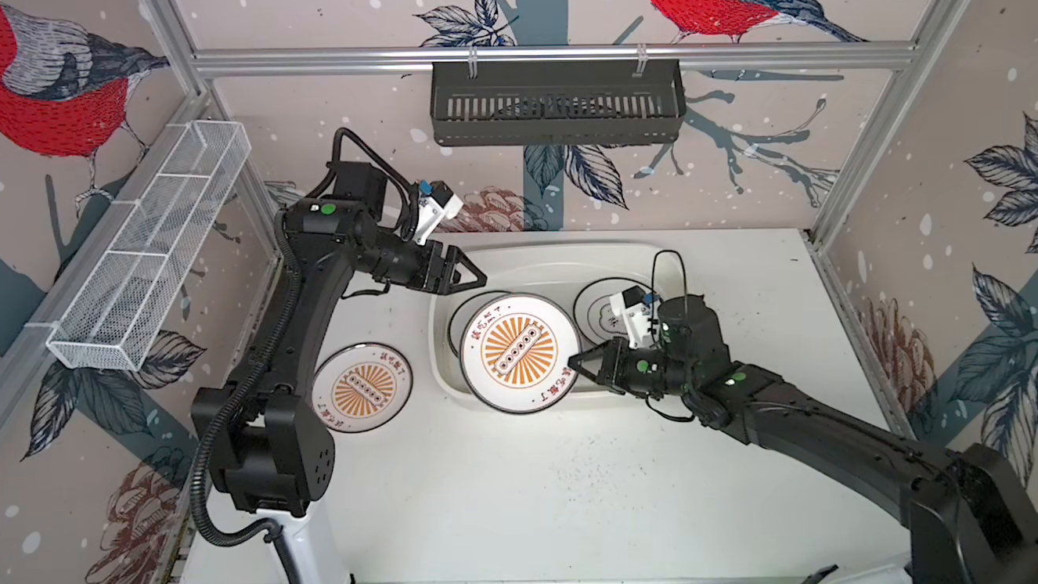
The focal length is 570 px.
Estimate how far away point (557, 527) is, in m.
0.856
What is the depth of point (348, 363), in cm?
102.9
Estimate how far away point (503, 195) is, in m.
1.202
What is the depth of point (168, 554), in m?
0.876
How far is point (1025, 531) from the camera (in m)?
0.443
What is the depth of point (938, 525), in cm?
42.5
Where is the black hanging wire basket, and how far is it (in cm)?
(504, 102), 108.0 cm
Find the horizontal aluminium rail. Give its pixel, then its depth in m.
(94, 53), 0.771 m
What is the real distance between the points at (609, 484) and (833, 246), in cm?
76.3
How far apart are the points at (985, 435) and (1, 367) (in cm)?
125.4
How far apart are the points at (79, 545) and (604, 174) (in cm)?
102.8
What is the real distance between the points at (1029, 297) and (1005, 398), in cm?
14.7
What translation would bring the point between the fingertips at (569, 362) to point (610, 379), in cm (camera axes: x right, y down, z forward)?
4.2, 0.7, -10.4
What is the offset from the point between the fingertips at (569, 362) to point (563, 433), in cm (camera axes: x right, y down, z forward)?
0.0, 13.4, 12.5
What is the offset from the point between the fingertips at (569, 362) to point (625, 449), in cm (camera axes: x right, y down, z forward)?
10.0, 15.6, 10.4
